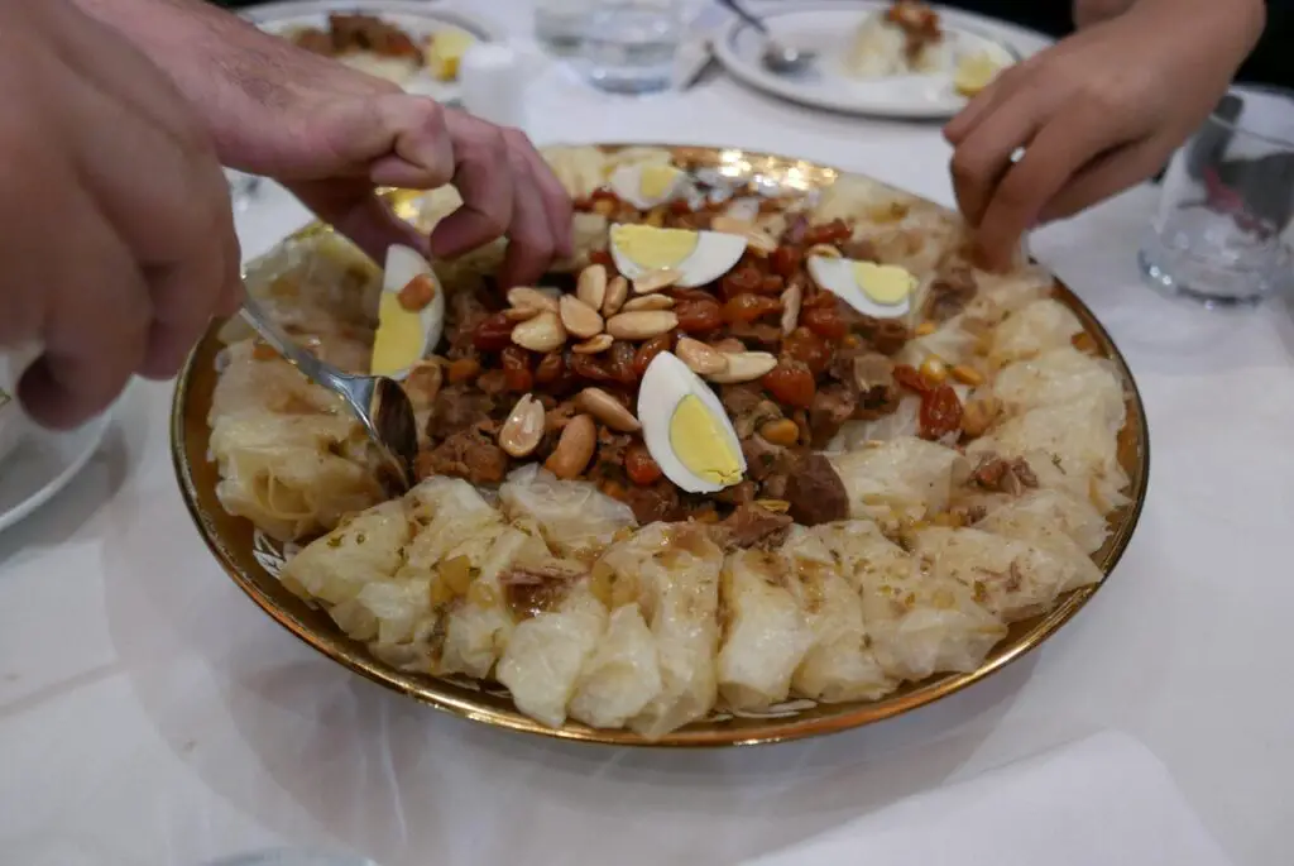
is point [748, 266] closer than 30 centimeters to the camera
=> nope
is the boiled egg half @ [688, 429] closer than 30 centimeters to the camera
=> nope
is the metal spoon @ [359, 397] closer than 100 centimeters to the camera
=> yep
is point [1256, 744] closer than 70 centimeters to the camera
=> yep
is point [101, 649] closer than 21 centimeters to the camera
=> nope
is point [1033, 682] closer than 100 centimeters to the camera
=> yep
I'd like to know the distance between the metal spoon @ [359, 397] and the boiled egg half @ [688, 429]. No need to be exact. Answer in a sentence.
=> I get 13 centimeters.
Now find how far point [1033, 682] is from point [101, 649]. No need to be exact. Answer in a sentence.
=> They're about 34 centimeters apart.
